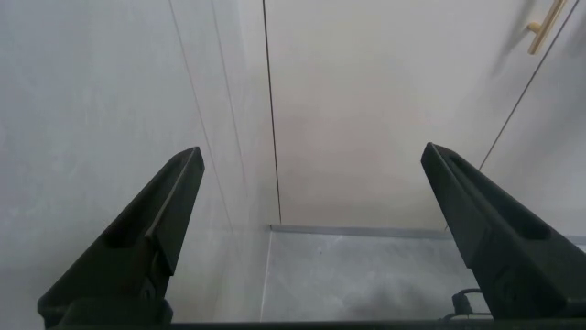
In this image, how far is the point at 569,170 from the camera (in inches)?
26.02

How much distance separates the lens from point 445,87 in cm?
54.1

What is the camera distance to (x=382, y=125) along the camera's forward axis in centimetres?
60.9

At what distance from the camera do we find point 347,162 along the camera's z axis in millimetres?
687

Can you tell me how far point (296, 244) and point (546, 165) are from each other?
0.631 m

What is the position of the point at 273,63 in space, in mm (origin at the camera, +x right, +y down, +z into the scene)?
(-32, -189, 529)

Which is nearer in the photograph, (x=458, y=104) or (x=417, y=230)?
(x=458, y=104)

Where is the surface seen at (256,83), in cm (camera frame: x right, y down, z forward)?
(-6.4, -16.1, 55.7)

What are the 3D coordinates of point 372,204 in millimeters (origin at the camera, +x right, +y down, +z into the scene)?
(215, 92, 793)

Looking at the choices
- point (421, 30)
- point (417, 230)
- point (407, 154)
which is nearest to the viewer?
point (421, 30)

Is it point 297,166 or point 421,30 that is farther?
point 297,166

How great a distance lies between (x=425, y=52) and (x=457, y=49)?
51mm

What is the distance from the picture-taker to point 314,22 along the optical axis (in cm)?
47.7

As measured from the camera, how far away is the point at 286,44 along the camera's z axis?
0.505 meters

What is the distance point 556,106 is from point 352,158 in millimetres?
390

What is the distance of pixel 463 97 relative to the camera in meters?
0.552

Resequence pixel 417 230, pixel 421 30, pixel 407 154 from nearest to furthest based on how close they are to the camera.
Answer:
pixel 421 30, pixel 407 154, pixel 417 230

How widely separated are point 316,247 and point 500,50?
2.021 feet

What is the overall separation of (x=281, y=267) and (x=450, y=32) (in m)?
0.652

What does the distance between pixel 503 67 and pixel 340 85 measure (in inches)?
10.97

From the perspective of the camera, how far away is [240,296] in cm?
54.9

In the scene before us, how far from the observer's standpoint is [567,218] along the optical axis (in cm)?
78.6
